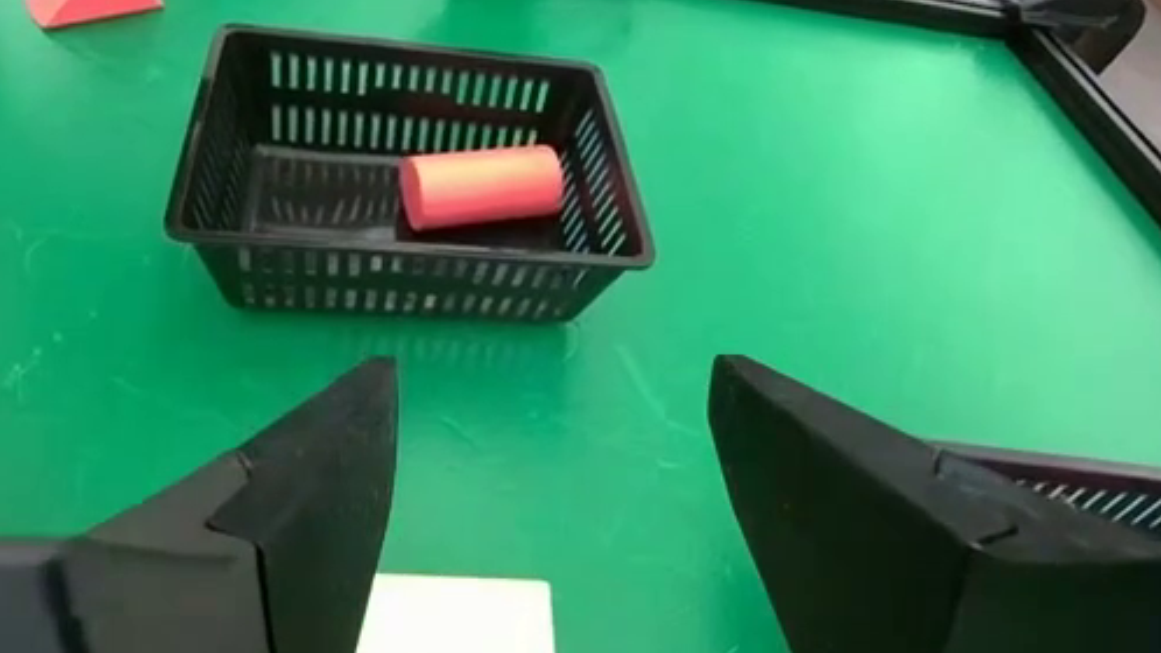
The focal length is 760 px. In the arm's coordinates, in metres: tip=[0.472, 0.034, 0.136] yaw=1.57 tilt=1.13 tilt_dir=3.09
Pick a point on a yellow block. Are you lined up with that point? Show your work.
Yellow block: at (451, 621)
Where the gripper would land if lowered straight down: (475, 621)
Offset right in the picture ≈ -0.006 m
Offset up in the picture ≈ 0.000 m
Picture right, in the arm's axes = (cos(yaw), sin(yaw)) = (cos(1.57), sin(1.57)) = (0.001, 1.000)
Picture up, in the arm's axes = (-sin(yaw), cos(yaw)) = (-1.000, 0.001)
Move = offset right * picture right + offset up * picture up = -0.006 * (0.001, 1.000) + 0.000 * (-1.000, 0.001) = (0.000, -0.006) m
New position = tip + move = (0.472, 0.034) + (0.000, -0.006) = (0.472, 0.028) m
Distance to move = sqrt(0.000^2 + (-0.006)^2) = 0.006 m
Lined up (within 0.02 m)? 0.006 < 0.02, so yes
